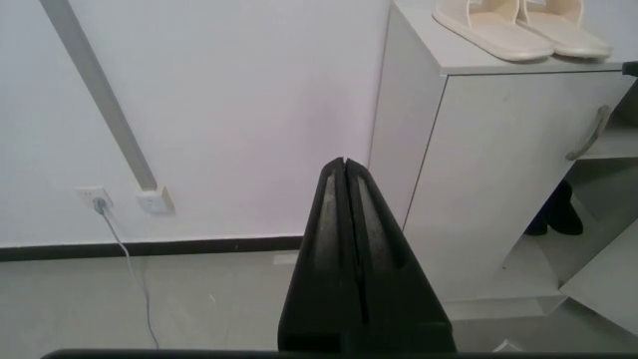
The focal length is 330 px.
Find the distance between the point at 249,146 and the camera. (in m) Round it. 0.67 meters
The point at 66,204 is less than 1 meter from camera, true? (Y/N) Y
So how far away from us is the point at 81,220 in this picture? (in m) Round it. 0.79 meters
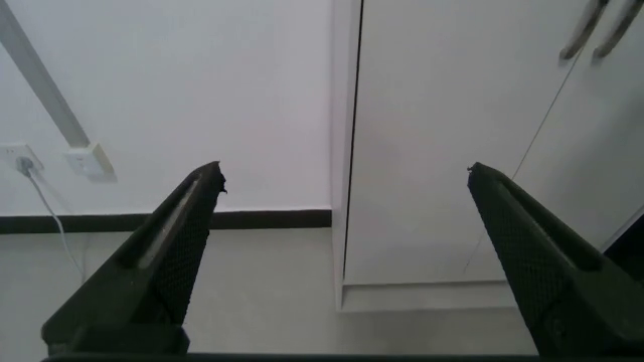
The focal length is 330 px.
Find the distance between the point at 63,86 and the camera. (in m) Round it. 0.56 meters
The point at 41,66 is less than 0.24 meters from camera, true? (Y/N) N
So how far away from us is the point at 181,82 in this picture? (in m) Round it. 0.56 meters
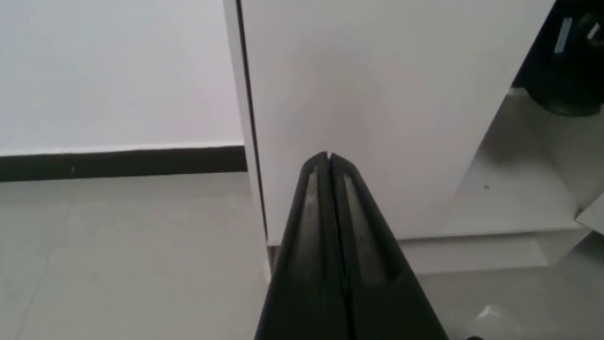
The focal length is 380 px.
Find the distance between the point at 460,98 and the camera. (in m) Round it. 0.30 meters
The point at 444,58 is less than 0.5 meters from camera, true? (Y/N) Y
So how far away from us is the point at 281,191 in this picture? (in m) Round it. 0.37 meters
